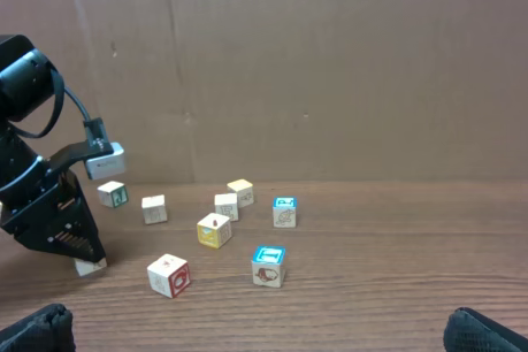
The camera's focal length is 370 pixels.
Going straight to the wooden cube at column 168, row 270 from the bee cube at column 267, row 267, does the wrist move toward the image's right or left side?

Left

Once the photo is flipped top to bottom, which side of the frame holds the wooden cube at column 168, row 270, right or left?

Left

